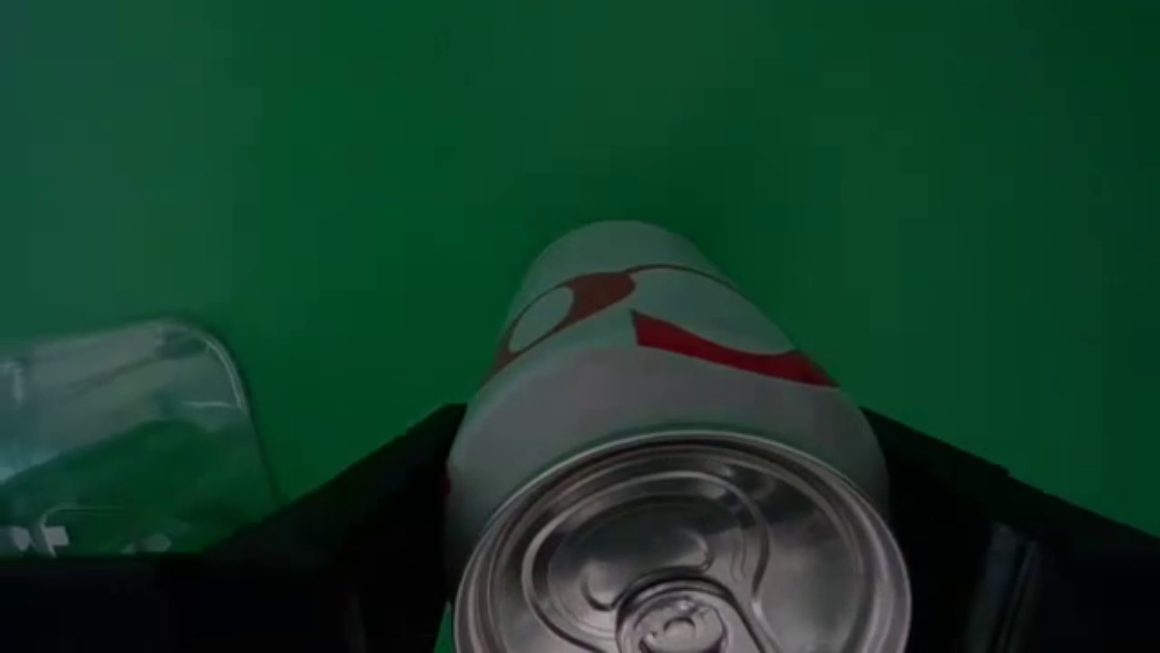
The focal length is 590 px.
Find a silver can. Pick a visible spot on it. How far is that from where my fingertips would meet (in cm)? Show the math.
Where the fingertips would meet: at (638, 434), depth ≈ 11.0 cm
Silver can: at (666, 470), depth ≈ 7.2 cm
Ahead = object depth − fingertip depth = 7.2 − 11.0 = -3.8 cm
Right of the fingertips ≈ 0.0 cm
Down from the fingertips ≈ -0.2 cm
Total distance = √(ahead² + right² + down²) = √((-3.8)² + 0.0² + (-0.2)²) = 3.8 cm
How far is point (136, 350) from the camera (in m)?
0.24
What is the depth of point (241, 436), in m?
0.25
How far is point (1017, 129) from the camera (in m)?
0.19
